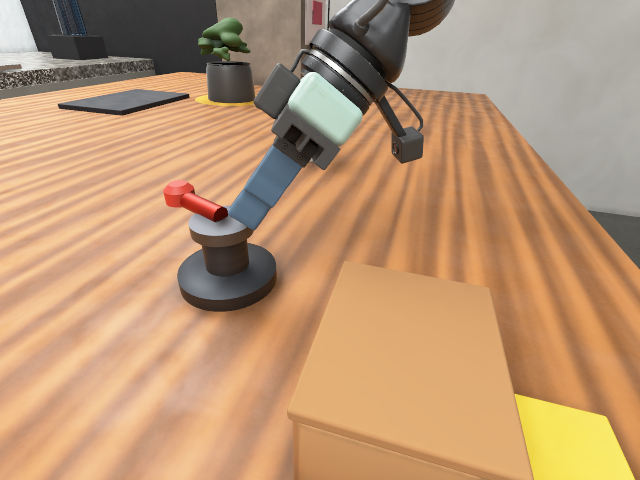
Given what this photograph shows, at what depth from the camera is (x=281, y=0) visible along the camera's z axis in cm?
136.1

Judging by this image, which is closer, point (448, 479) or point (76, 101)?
point (448, 479)

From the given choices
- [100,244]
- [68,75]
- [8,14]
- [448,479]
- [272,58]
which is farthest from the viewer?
[8,14]

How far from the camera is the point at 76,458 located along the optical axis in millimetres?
208

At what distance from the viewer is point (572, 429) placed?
224mm

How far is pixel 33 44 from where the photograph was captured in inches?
92.67

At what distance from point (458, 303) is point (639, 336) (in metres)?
0.236

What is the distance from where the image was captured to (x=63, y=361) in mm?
267

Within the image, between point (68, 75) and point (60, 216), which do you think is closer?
point (60, 216)

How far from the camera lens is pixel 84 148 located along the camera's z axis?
0.712 m

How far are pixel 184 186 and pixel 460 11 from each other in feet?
8.824

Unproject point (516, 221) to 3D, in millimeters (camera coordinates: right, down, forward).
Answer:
(288, -27, 495)

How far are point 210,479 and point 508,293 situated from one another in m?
0.318

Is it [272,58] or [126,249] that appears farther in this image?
[272,58]

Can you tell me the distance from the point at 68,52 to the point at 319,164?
2.477 meters

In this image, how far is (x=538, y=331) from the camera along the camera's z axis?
1.021 feet

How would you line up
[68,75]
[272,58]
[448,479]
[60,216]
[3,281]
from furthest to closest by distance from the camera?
1. [68,75]
2. [272,58]
3. [60,216]
4. [3,281]
5. [448,479]

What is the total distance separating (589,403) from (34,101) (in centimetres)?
152.2

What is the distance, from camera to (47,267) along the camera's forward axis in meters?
0.367

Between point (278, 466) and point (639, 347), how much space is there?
324 millimetres

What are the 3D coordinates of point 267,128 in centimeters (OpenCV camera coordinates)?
(-14.0, -29.8, 90.2)

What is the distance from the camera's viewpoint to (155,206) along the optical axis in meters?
0.498

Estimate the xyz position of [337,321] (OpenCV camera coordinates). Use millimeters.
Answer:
(10, 47, 193)
